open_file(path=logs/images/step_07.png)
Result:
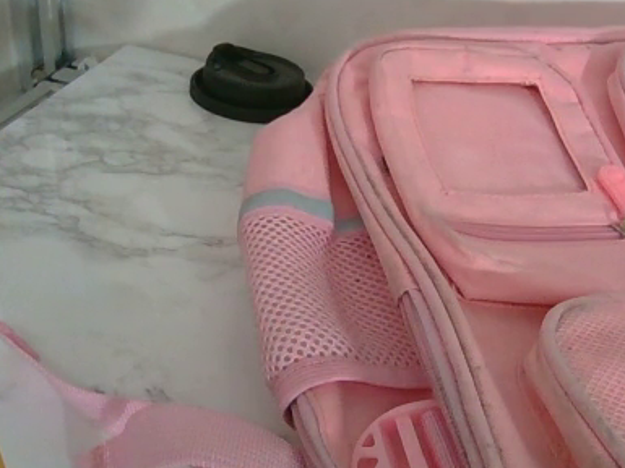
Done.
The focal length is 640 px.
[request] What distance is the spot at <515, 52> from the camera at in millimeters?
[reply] 333 mm
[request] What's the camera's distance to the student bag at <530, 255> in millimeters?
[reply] 231 mm
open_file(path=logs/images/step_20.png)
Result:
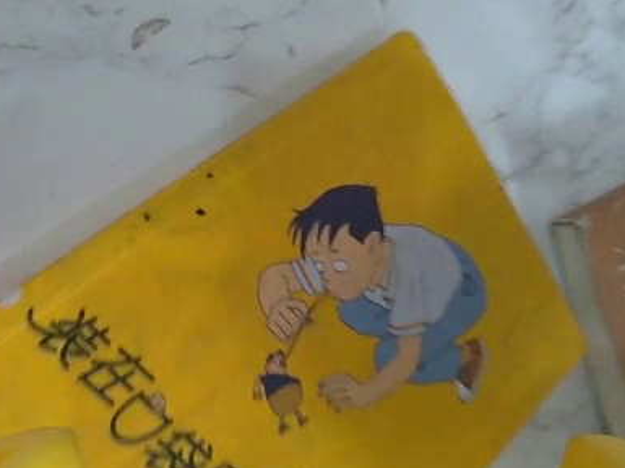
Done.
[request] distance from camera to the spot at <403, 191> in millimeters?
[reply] 221 mm
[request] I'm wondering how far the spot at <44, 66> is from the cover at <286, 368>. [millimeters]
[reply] 111 mm
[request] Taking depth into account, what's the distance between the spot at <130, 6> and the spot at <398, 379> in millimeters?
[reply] 145 mm
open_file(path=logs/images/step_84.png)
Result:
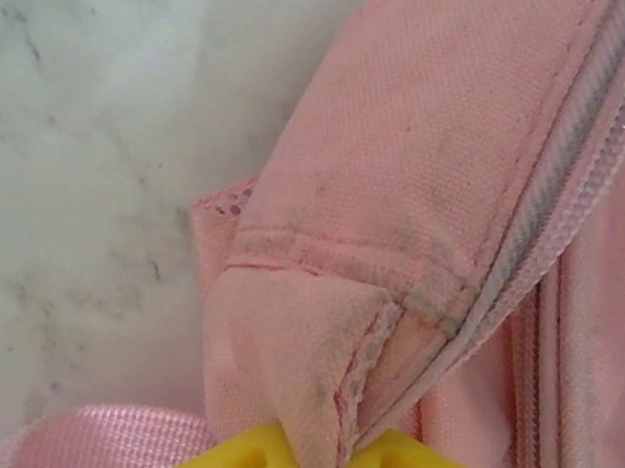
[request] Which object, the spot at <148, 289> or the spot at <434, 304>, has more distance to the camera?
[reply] the spot at <148, 289>
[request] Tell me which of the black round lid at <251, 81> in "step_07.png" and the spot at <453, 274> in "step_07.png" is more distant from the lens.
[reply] the black round lid at <251, 81> in "step_07.png"
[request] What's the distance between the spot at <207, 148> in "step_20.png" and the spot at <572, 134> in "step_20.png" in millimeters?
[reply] 175 mm
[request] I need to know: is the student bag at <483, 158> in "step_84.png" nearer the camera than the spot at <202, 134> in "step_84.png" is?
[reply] yes
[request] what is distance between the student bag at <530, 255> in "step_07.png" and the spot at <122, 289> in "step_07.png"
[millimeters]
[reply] 171 mm
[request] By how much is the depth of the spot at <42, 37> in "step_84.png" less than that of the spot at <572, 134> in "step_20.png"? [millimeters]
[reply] 180 mm
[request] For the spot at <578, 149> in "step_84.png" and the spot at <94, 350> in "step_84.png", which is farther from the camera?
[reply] the spot at <94, 350> in "step_84.png"
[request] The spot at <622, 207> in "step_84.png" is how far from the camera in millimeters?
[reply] 132 mm
